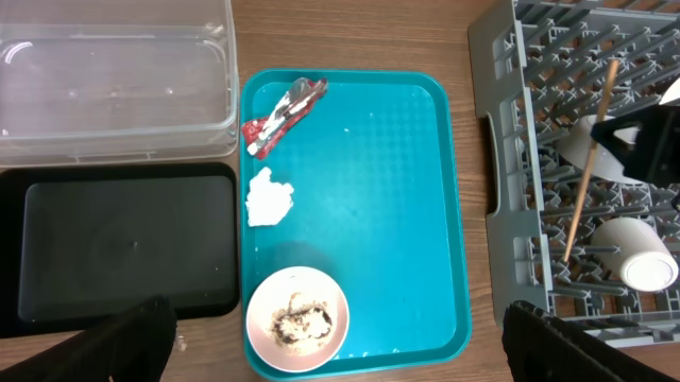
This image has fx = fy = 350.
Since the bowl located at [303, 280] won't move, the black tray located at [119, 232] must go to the right in the image to meet it.
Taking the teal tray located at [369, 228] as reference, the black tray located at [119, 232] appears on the left side in the photo.
